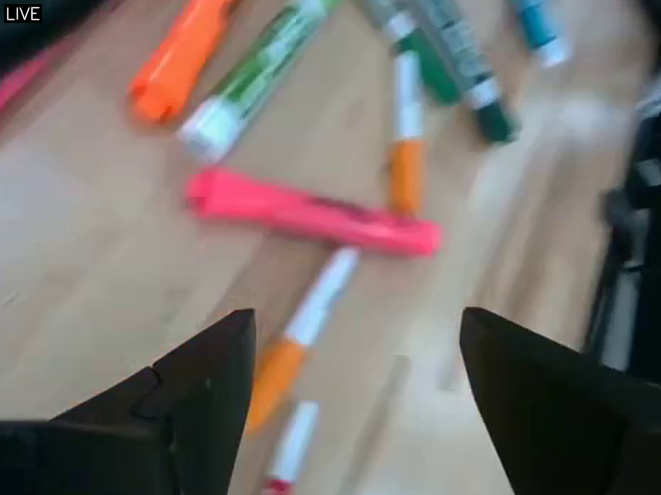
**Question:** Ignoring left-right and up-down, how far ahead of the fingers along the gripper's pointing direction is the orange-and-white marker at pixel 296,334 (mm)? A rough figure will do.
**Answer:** 64mm.

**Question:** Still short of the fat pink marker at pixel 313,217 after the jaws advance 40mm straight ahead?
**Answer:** Yes.

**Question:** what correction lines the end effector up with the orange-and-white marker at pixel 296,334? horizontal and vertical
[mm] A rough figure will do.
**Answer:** Left 20mm and down 38mm.

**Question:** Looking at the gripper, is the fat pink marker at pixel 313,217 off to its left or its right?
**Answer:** Left.

